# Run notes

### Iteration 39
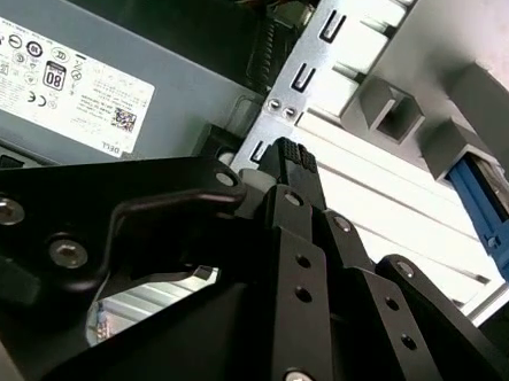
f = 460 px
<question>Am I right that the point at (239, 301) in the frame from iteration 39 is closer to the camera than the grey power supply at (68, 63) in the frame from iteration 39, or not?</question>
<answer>yes</answer>

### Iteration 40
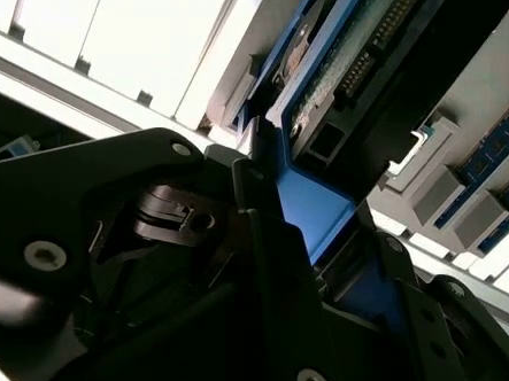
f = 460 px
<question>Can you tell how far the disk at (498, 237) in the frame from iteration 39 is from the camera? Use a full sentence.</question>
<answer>Seen from the camera, the disk at (498, 237) in the frame from iteration 39 lies at a depth of 27.0 cm.</answer>
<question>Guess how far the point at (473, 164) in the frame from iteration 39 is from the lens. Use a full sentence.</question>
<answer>The camera sees the point at (473, 164) in the frame from iteration 39 at a depth of 32.8 cm.</answer>
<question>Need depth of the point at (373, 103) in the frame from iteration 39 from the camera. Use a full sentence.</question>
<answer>The point at (373, 103) in the frame from iteration 39 appears at a camera distance of 33.9 cm.</answer>
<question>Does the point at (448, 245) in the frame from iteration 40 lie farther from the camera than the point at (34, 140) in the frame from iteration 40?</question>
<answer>no</answer>
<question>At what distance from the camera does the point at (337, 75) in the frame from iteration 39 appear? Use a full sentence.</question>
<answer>The z-distance from the camera to the point at (337, 75) in the frame from iteration 39 is 35.3 cm.</answer>
